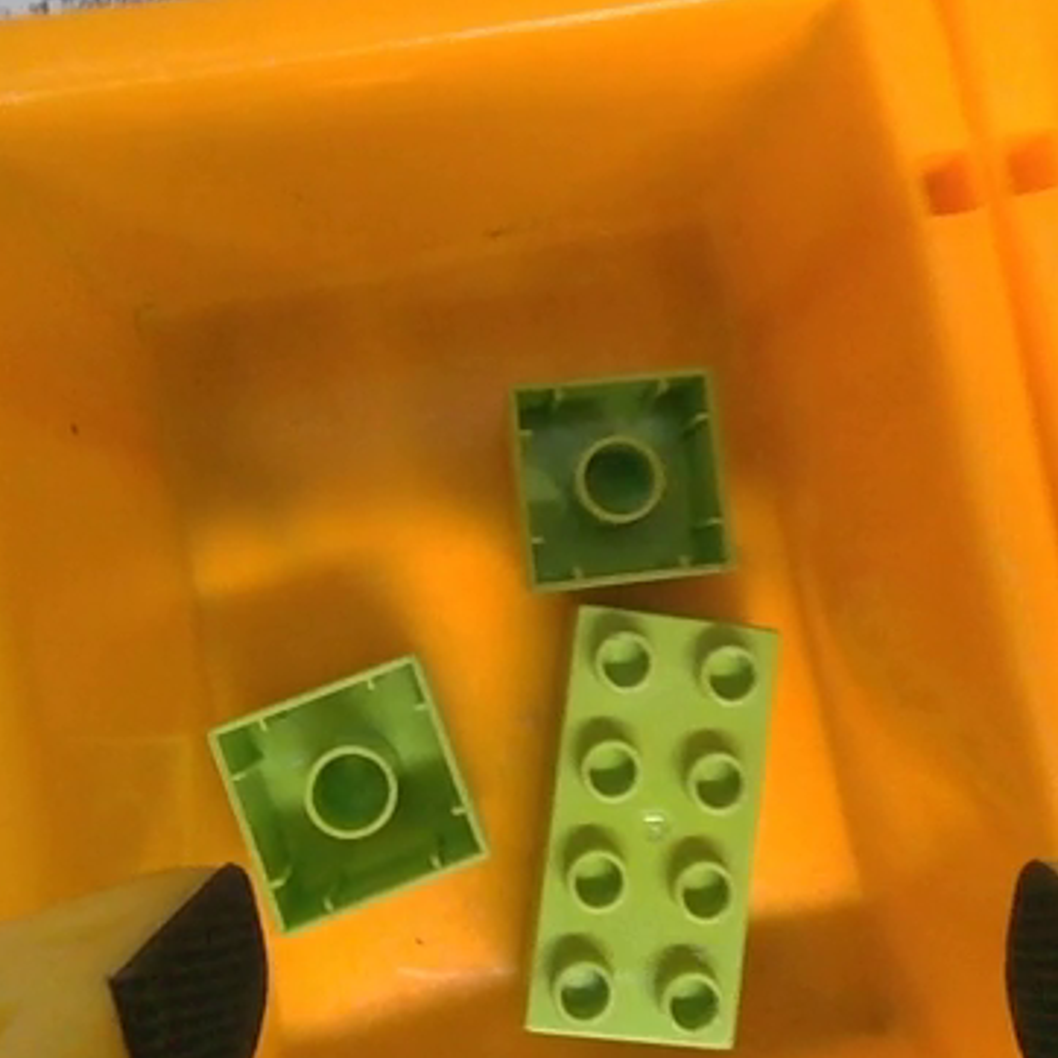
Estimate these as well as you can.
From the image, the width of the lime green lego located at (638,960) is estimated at 30 millimetres.
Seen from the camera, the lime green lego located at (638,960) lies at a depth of 168 millimetres.
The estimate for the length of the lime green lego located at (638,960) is 62 millimetres.
